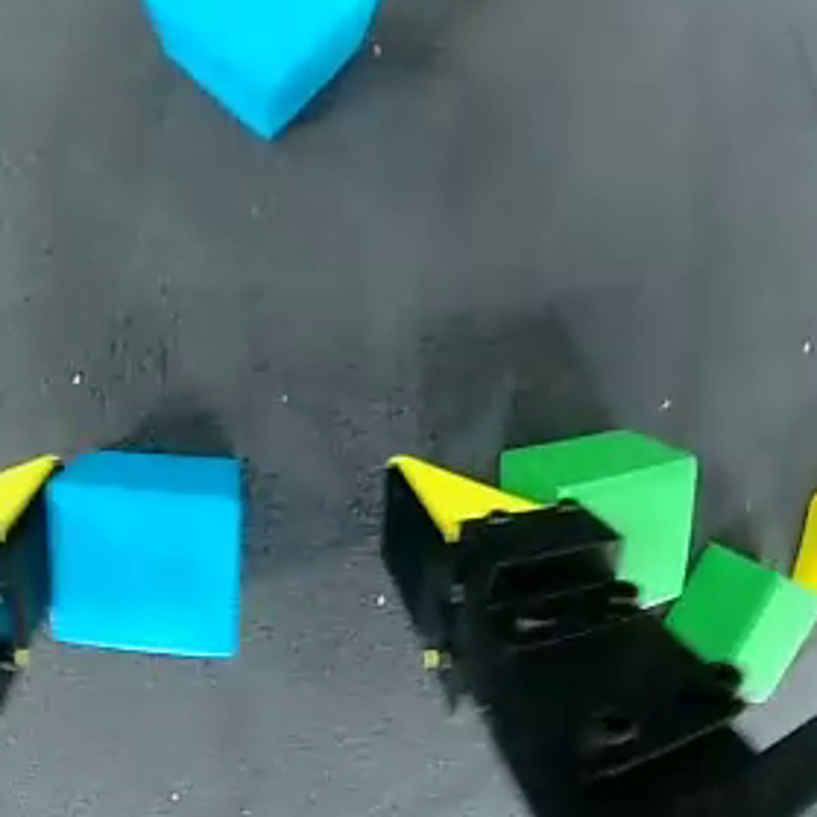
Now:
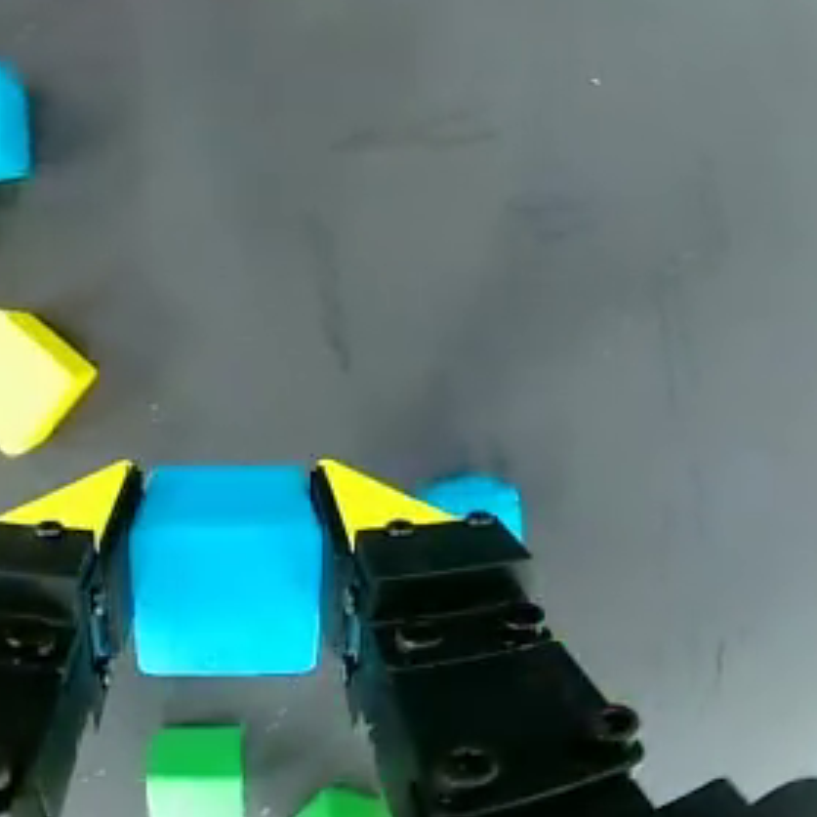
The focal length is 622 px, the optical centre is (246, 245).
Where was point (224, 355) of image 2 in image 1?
out of view
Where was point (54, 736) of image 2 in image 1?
on the gripper
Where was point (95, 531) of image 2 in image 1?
on the gripper
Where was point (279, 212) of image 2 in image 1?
out of view
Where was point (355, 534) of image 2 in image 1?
on the gripper
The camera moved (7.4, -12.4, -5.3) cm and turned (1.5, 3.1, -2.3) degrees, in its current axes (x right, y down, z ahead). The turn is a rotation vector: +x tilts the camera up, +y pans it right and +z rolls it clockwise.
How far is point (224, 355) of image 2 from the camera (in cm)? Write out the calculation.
Match in image 1: out of view, so can't triangulate
Estimated depth ≈ 18.6 cm
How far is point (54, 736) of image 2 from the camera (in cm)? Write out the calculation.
Match in image 1: it moves with the camera, so can't triangulate
Estimated depth ≈ 5.0 cm
